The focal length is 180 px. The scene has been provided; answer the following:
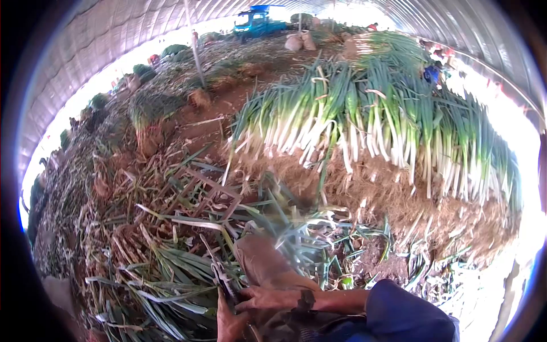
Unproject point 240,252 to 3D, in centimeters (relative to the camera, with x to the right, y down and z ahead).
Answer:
(-16.8, 29.1, 58.4)

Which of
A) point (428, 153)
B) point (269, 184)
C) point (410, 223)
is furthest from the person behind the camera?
point (269, 184)

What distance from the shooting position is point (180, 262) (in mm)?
591

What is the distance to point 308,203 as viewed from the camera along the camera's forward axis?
113.7 cm

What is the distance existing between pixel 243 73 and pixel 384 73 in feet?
8.561

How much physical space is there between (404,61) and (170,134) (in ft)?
10.323

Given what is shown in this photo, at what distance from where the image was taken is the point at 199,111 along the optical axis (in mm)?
2036

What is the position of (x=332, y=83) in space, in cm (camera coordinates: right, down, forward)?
(33.6, -64.4, 109.8)

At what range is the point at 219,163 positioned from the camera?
1500 millimetres

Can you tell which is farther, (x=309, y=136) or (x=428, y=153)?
(x=309, y=136)

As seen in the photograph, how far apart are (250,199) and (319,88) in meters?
0.941

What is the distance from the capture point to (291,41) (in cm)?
399.5

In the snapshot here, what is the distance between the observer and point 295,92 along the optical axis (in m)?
1.281

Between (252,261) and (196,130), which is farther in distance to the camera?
(196,130)

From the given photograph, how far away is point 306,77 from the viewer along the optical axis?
1.260 metres

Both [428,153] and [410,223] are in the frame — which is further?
[410,223]

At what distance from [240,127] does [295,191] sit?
74.5 cm

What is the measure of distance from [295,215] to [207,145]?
3.822 feet

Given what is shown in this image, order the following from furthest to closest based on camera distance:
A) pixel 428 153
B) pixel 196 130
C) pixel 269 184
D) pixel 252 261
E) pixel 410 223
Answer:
pixel 196 130 > pixel 269 184 > pixel 410 223 > pixel 428 153 > pixel 252 261

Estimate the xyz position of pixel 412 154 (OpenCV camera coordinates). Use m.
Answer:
(0.716, -0.110, 0.795)

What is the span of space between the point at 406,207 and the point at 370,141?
17.36 inches

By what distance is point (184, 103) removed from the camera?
7.231 ft

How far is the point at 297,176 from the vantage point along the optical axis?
1123 mm
